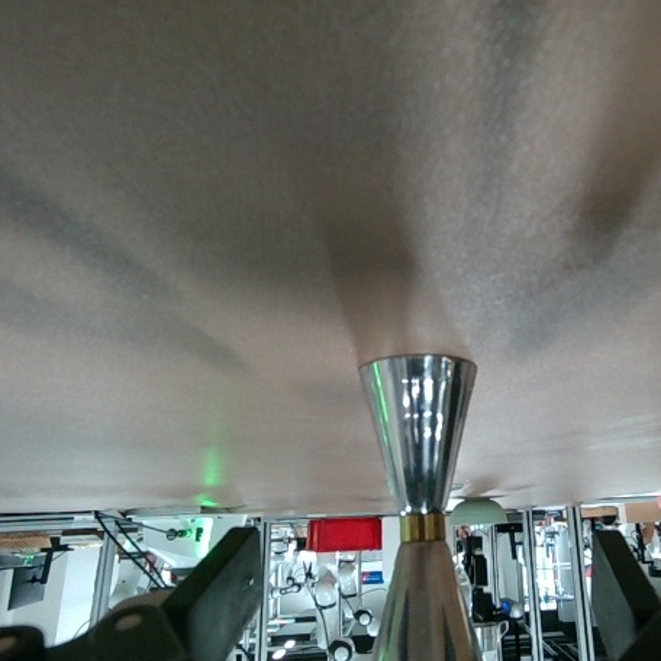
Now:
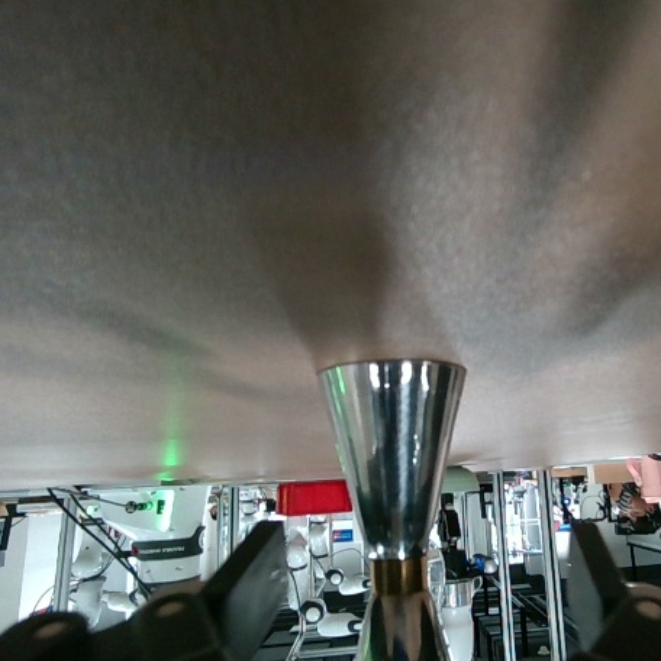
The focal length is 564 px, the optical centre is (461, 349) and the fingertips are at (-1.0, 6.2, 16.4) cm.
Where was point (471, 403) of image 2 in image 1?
[486, 409]
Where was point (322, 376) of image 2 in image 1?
[363, 369]
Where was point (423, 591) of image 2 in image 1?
[442, 542]
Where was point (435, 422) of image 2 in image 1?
[452, 405]
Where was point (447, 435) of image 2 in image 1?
[462, 416]
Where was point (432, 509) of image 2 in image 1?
[449, 481]
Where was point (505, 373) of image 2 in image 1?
[512, 370]
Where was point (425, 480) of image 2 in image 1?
[444, 450]
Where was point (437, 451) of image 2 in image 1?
[453, 427]
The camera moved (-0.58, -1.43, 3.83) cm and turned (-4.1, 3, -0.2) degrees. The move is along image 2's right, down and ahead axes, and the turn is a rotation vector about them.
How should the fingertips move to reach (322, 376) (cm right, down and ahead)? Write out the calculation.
In image 1: (363, 369)
Lens distortion: small
Corrected for the turn = (363, 369) rotated by (4.1, -3, 0.2) degrees = (332, 328)
Disparity in y = 328 - 376 = -48 px
Pixels from centre = 328 - 349 = -21 px
Depth = (focal length · move down - pixels from centre · move ahead) / disparity = (564 · (-1.43) - (-21) · 3.83) / (-48) = (-806.52 - (-80.43)) / (-48) = -726.09 / (-48) = 15.1 cm
Right of the camera = (x - centre x) · depth / focal length = (322 - 461) · 15.1 / 564 = -3.7 cm
Down from the camera = (y - centre y) · depth / focal length = (376 - 349) · 15.1 / 564 = 0.7 cm
Offset = (right, down, depth) - fingertips = (-3.7, 0.7, 15.1) - (-1.0, 6.2, 16.4) = (-2.7, -5.5, -1.3) cm
Between the fingers? no
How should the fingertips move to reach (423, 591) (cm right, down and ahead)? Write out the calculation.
In image 1: (442, 542)
Lens distortion: small
Corrected for the turn = (442, 542) rotated by (4.1, -3, 0.2) degrees = (412, 498)
Disparity in y = 498 - 591 = -93 px
Pixels from centre = 498 - 349 = 149 px
Depth = (focal length · move down - pixels from centre · move ahead) / disparity = (564 · (-1.43) - 149 · 3.83) / (-93) = (-806.52 - 570.67) / (-93) = -1377.19 / (-93) = 14.8 cm
Right of the camera = (x - centre x) · depth / focal length = (423 - 461) · 14.8 / 564 = -1.0 cm
Down from the camera = (y - centre y) · depth / focal length = (591 - 349) · 14.8 / 564 = 6.4 cm
Offset = (right, down, depth) - fingertips = (-1.0, 6.4, 14.8) - (-1.0, 6.2, 16.4) = (0.0, 0.2, -1.6) cm
Between the fingers? yes
